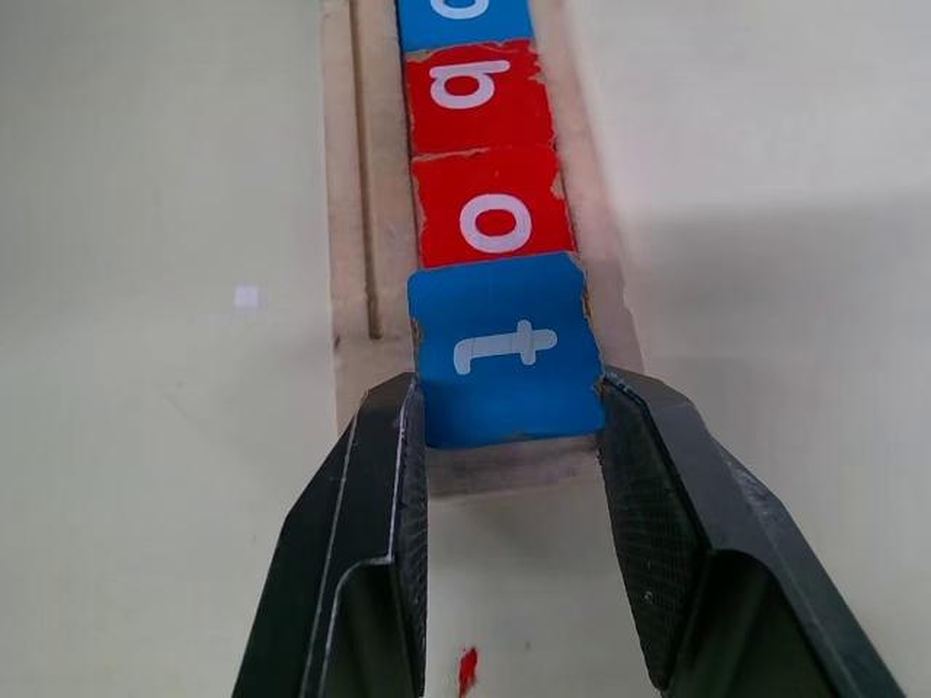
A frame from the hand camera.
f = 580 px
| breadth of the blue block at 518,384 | 3.0 centimeters |
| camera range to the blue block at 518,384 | 9.6 centimeters |
